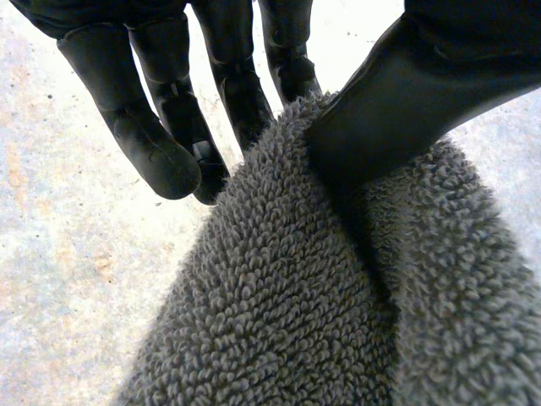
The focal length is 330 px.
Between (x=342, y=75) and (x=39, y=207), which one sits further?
(x=342, y=75)

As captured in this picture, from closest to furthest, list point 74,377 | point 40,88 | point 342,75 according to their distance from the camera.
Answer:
1. point 74,377
2. point 40,88
3. point 342,75

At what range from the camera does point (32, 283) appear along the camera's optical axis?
531 millimetres

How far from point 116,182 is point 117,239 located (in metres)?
0.108

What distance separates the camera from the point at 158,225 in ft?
2.022

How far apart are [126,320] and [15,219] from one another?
249 mm

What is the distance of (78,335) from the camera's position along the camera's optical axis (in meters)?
0.532

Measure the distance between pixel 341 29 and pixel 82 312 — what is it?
0.903 metres

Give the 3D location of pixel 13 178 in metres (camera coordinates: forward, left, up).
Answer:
(0.561, 0.440, 0.046)

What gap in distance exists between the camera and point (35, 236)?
1.803ft

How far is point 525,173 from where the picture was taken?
0.955 meters

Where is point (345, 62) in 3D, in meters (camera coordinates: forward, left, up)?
(0.872, -0.195, 0.379)

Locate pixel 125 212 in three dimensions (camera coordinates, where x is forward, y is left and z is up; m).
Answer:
(0.604, 0.266, -0.013)

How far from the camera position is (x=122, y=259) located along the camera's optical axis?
0.582 m

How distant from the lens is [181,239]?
0.622 meters

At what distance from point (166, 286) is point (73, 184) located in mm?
246

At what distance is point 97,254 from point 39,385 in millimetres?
209

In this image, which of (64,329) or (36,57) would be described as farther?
(36,57)

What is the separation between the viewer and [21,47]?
2.037 feet

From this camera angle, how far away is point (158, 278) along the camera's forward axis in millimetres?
592

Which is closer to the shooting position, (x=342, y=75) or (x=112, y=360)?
(x=112, y=360)

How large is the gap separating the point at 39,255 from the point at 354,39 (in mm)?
892

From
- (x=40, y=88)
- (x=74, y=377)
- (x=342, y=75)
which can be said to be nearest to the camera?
(x=74, y=377)
